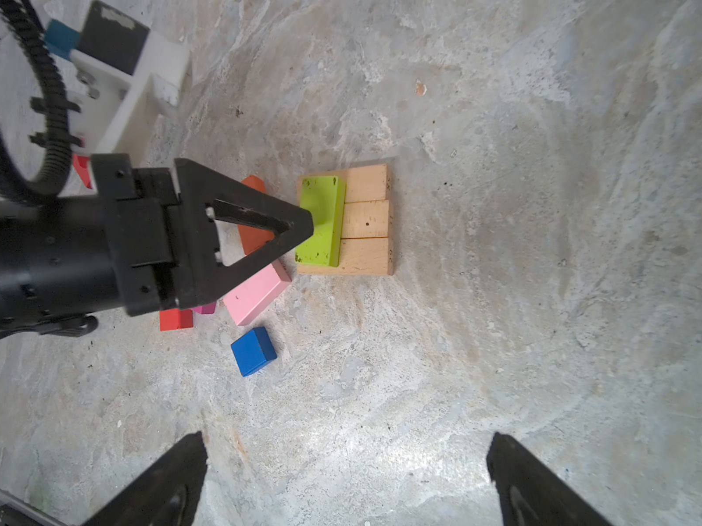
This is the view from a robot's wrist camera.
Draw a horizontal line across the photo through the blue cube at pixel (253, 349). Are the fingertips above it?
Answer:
No
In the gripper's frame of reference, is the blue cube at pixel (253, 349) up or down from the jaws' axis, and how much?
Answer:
Down 7.1cm
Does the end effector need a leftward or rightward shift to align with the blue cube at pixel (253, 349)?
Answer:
Left
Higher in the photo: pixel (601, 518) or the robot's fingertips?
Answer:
The robot's fingertips
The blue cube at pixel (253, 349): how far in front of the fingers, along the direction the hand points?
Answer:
~13.9cm
